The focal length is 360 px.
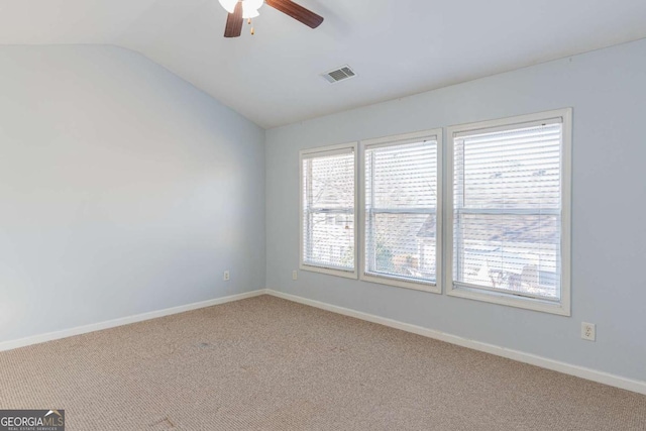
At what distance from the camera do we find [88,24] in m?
3.25

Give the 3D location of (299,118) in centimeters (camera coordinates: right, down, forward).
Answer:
(-31, -126, 471)

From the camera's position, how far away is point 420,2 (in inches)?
102

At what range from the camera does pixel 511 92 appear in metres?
3.02

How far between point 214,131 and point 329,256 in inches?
86.7

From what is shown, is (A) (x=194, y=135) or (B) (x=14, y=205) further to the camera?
(A) (x=194, y=135)

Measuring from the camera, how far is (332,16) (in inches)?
114

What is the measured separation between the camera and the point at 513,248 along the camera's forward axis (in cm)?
306

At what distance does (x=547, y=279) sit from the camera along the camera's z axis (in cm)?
289

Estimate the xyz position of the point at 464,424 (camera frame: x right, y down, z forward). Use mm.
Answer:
(830, 1223, 2117)

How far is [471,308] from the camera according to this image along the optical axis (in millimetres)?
3271

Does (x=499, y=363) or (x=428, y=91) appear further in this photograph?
(x=428, y=91)

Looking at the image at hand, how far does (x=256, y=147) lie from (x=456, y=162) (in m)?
2.90

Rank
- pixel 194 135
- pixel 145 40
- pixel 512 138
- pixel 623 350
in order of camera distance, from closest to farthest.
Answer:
pixel 623 350
pixel 512 138
pixel 145 40
pixel 194 135

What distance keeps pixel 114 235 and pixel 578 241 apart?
4298 mm

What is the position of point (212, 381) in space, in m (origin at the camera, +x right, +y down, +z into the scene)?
(-0.81, 1.21, 2.64)

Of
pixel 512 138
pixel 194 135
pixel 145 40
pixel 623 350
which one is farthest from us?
pixel 194 135

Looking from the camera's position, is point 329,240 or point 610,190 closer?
point 610,190

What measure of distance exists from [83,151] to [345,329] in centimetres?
322

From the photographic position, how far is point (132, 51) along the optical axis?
3.95 meters

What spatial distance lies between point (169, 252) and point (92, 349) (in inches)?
52.1

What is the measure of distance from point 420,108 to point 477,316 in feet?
6.70

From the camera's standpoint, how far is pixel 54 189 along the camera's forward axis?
3453 millimetres
